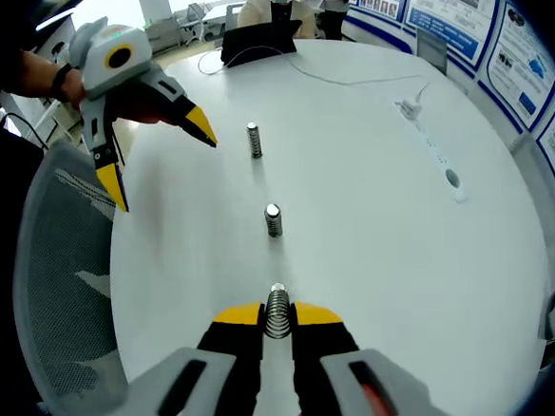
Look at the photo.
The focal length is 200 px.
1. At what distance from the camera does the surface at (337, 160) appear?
around 276 mm
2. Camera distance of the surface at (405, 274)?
around 201 mm
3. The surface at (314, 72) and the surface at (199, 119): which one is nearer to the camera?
the surface at (199, 119)
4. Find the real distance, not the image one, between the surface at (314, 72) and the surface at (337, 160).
around 294 mm
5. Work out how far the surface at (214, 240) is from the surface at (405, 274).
around 238 mm
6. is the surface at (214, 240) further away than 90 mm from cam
yes
